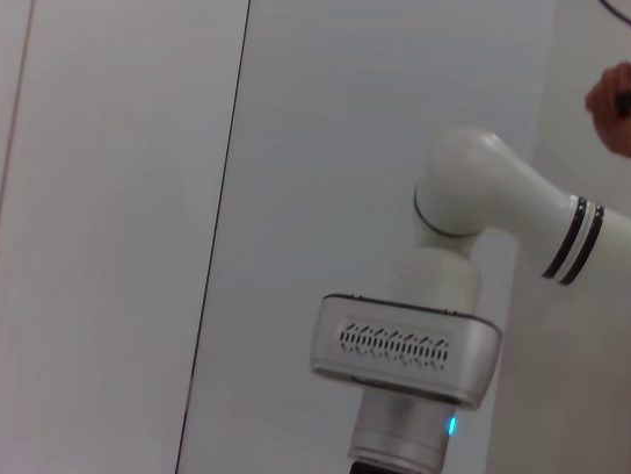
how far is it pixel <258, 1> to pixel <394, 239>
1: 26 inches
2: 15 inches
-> 2
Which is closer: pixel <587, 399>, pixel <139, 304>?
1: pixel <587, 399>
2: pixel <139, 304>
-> 2
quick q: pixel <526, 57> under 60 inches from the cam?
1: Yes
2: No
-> 1
